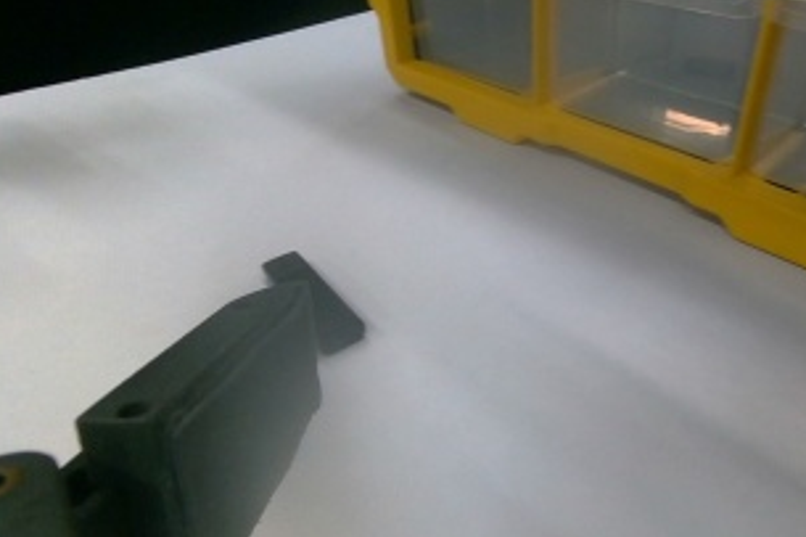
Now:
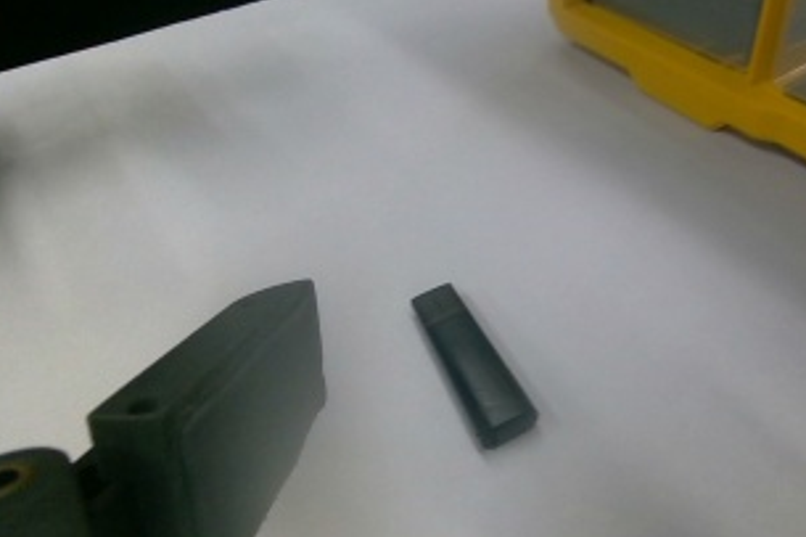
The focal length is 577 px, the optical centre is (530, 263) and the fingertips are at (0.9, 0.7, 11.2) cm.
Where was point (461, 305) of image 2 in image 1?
[304, 264]
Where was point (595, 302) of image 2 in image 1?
[418, 258]
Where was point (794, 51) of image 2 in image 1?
[567, 81]
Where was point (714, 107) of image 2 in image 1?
[514, 124]
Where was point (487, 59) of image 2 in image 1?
[335, 106]
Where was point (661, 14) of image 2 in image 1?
[473, 63]
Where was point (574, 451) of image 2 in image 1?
[395, 350]
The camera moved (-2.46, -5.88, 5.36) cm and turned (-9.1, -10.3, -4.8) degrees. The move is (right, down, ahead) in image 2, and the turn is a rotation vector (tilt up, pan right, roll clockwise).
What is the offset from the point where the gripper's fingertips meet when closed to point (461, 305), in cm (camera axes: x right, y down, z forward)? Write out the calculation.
Same point in image 1: (304, 264)
Lens distortion: small
Without the rotation = (304, 264) rotated by (9.1, 10.3, 4.8) degrees = (419, 160)
Parallax in y = 160 − 305 = -145 px
Pixels from centre = 160 − 263 = -103 px
Depth = (focal length × move down − pixels from centre × move ahead) ÷ parallax = (577 × (-5.88) − (-103) × 5.36) ÷ (-145) = (-3392.76 − (-552.08)) ÷ (-145) = -2840.68 ÷ (-145) = 19.6 cm
Right of the camera = (x − centre x) × depth ÷ focal length = (461 − 530) × 19.6 ÷ 577 = -2.3 cm
Down from the camera = (y − centre y) × depth ÷ focal length = (305 − 263) × 19.6 ÷ 577 = 1.4 cm
Offset = (right, down, depth) − fingertips = (-2.3, 1.4, 19.6) − (0.9, 0.7, 11.2) = (-3.2, 0.7, 8.4) cm
Between the fingers? no
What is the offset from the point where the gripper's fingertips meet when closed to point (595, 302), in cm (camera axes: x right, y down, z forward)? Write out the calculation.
Same point in image 1: (418, 258)
Lens distortion: small
Without the rotation = (418, 258) rotated by (9.1, 10.3, 4.8) degrees = (527, 161)
Parallax in y = 161 − 302 = -141 px
Pixels from centre = 161 − 263 = -102 px
Depth = (focal length × move down − pixels from centre × move ahead) ÷ parallax = (577 × (-5.88) − (-102) × 5.36) ÷ (-141) = (-3392.76 − (-546.72)) ÷ (-141) = -2846.04 ÷ (-141) = 20.2 cm
Right of the camera = (x − centre x) × depth ÷ focal length = (595 − 530) × 20.2 ÷ 577 = 2.3 cm
Down from the camera = (y − centre y) × depth ÷ focal length = (302 − 263) × 20.2 ÷ 577 = 1.4 cm
Offset = (right, down, depth) − fingertips = (2.3, 1.4, 20.2) − (0.9, 0.7, 11.2) = (1.4, 0.7, 9.0) cm
Between the fingers? no
